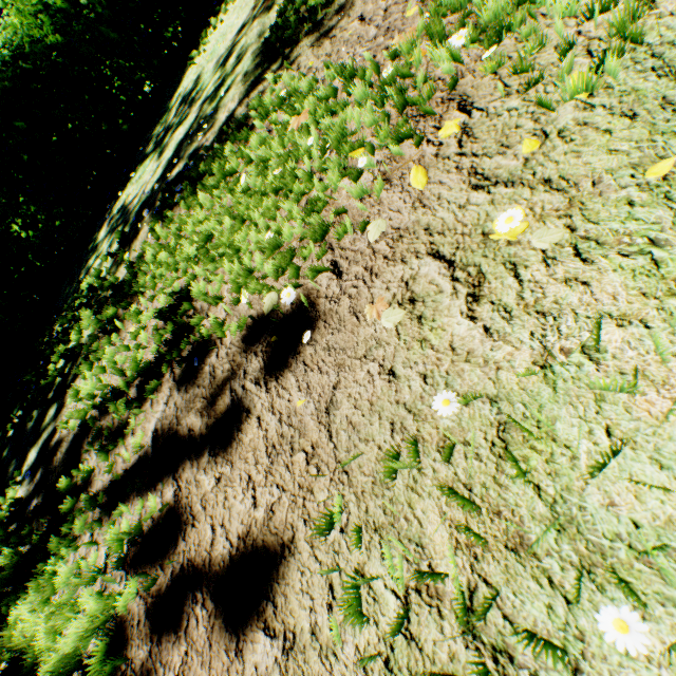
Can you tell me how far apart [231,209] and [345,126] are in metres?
1.06

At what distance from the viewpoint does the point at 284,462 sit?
1.43 m

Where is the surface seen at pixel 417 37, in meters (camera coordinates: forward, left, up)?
(1.74, -0.41, 1.55)

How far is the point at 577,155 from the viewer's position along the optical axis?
1.07m

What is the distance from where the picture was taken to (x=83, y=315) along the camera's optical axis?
12.8ft

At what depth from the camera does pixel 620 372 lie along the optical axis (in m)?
0.82

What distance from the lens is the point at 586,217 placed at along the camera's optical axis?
99 centimetres

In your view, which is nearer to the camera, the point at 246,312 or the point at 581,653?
the point at 581,653

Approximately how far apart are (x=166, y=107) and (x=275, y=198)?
5595mm

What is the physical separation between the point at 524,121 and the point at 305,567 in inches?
70.3

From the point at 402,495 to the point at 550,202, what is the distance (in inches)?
40.7

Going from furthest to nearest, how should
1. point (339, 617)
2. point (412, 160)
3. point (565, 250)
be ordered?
point (412, 160) > point (339, 617) > point (565, 250)

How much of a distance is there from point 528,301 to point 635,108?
0.67 meters

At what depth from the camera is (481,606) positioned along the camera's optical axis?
766 mm

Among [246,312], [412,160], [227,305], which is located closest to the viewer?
[412,160]

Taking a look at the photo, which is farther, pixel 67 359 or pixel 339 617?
pixel 67 359

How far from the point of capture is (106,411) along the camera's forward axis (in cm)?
273

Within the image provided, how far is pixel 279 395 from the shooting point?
62.4 inches

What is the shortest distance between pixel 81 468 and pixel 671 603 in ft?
10.9

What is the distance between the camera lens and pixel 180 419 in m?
2.08

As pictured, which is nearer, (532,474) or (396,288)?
(532,474)

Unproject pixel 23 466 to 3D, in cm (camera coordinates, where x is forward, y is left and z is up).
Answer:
(341, 317, -130)

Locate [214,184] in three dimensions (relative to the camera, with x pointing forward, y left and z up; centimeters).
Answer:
(280, 102, 127)
